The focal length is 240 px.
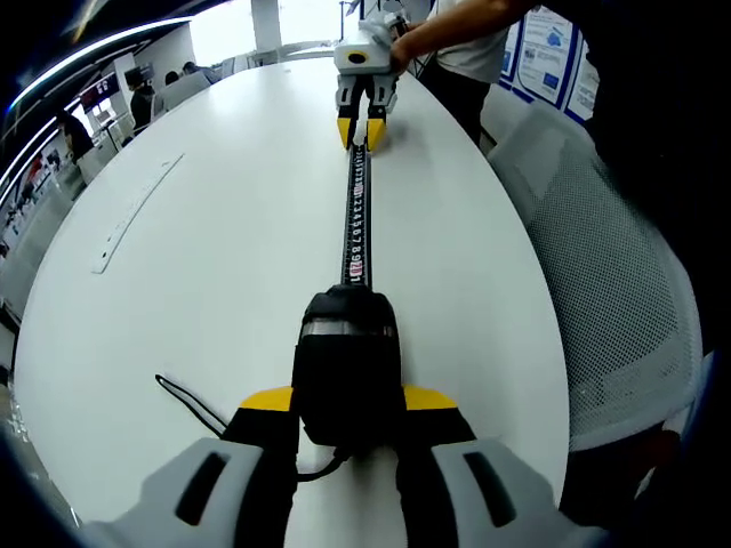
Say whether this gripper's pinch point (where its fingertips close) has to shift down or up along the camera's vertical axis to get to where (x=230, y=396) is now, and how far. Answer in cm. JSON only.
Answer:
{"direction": "down", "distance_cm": 3.0}

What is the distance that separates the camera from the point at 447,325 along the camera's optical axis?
0.180 m

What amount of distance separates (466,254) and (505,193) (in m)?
0.152

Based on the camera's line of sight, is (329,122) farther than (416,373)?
Yes

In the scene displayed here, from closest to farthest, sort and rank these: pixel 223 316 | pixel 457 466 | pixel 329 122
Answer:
pixel 457 466
pixel 223 316
pixel 329 122

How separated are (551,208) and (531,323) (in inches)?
9.22

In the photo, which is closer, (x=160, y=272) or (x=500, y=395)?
(x=500, y=395)

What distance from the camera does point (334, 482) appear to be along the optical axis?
4.60 inches

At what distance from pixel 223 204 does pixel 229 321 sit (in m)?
0.158

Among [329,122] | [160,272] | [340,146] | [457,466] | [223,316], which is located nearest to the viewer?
[457,466]

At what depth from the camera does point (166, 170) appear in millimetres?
322

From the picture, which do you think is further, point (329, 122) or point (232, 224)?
point (329, 122)

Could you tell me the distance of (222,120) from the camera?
1.448 ft

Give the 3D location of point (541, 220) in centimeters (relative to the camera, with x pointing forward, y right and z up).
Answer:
(30.0, 29.9, 9.1)

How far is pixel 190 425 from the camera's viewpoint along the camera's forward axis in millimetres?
127

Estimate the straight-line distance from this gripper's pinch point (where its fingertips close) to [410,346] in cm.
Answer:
6.7

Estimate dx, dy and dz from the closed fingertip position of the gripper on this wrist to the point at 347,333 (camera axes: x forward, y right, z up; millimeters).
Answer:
(-20, -8, 36)

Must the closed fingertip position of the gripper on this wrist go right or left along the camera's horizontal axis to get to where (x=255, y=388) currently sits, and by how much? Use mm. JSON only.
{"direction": "left", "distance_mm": 78}

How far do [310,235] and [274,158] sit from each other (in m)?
0.176

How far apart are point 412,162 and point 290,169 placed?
0.547 feet

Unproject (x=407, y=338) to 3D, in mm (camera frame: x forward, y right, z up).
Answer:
(174, 37, -46)

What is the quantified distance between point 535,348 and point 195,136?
71.4 cm

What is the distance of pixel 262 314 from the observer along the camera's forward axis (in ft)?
0.597

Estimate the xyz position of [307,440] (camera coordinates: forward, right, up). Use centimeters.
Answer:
(13.3, -3.4, -11.0)

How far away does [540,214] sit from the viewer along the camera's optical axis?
303 mm

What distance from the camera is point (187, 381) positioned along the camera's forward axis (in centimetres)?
14.6

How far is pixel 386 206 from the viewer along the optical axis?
250 millimetres
